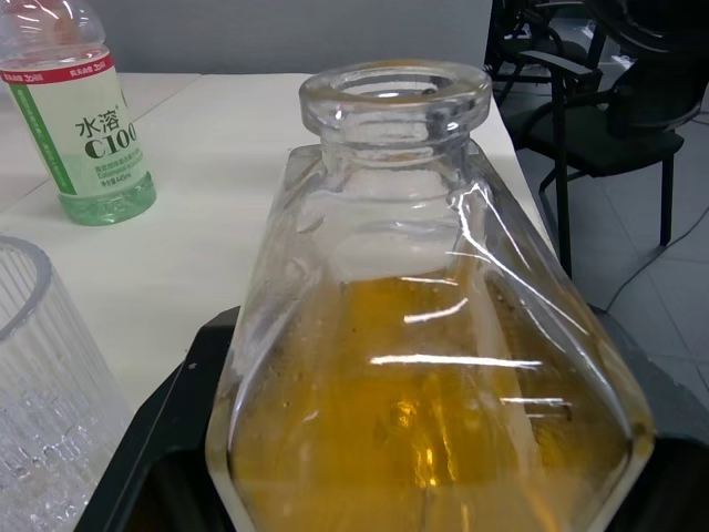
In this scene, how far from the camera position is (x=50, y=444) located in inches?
4.33

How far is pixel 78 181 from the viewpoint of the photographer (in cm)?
28.5

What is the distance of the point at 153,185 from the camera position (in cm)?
33.2

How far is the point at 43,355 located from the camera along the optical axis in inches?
4.03

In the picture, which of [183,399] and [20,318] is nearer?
[183,399]

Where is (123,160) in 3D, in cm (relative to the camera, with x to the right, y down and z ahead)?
(-15.2, -7.1, 29.5)

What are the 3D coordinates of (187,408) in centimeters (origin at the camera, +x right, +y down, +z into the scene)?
(-2.2, 1.9, 5.9)

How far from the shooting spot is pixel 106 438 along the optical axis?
12.8cm

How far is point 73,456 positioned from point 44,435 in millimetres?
13

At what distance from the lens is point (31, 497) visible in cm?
11.1

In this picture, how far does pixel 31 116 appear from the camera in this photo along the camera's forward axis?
26.3 centimetres

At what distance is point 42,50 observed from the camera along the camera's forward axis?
0.246 meters

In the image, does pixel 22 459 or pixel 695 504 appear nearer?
pixel 695 504

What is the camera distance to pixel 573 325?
0.210 ft

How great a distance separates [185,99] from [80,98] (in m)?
0.281

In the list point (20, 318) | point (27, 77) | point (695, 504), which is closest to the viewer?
point (695, 504)

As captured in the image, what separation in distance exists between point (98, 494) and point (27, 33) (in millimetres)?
285

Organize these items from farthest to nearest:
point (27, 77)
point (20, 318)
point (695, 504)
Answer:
1. point (27, 77)
2. point (20, 318)
3. point (695, 504)

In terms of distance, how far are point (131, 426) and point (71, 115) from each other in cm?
27.2

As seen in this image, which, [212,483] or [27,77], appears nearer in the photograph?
[212,483]

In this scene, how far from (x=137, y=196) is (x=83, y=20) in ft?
0.364

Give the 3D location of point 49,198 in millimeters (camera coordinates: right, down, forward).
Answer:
(-230, -51, 334)

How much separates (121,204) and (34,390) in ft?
0.753
